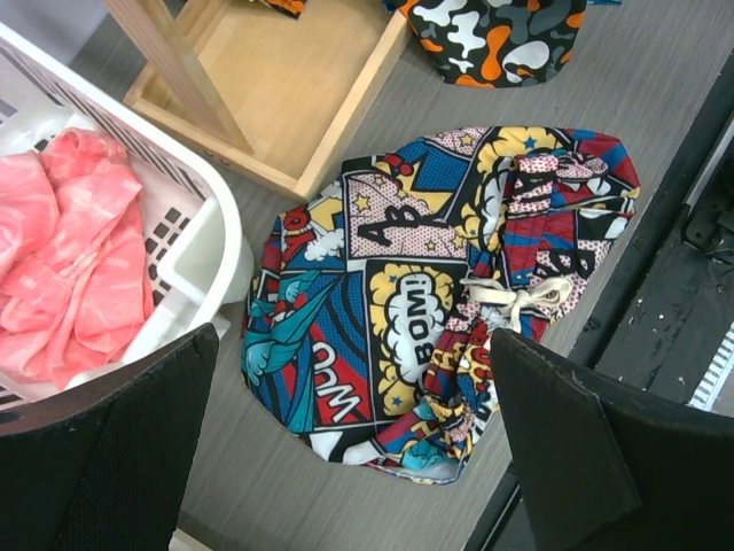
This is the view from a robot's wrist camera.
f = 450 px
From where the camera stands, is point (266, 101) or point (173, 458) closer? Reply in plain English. Between point (266, 101) and point (173, 458), the lens is nearest to point (173, 458).
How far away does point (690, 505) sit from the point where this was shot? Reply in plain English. Point (690, 505) appears at a camera distance of 2.5 inches.
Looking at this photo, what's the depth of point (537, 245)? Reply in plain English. From the viewpoint of this photo, point (537, 245) is 19.5 inches away.
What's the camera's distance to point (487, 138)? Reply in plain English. The scene depth at point (487, 138) is 20.5 inches.
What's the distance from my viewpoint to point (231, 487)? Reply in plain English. The scene depth at point (231, 487) is 19.3 inches.
